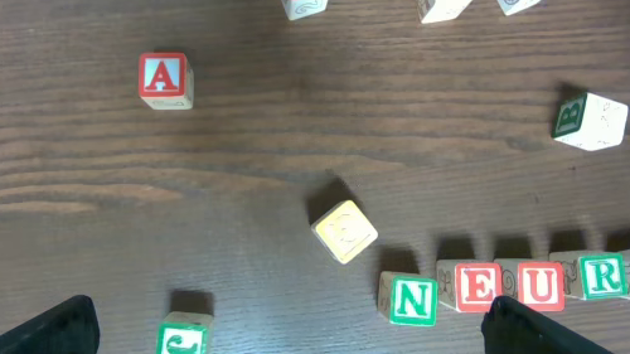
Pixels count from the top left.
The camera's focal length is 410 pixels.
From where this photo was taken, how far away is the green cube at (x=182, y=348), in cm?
~24.3 centimetres.
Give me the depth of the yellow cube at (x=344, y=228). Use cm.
~26.3 centimetres.
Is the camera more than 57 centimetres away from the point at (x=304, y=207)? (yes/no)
No.
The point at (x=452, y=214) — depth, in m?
~0.304 metres.
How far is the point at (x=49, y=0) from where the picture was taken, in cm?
~28.5 centimetres.
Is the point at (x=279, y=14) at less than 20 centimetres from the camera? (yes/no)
No.
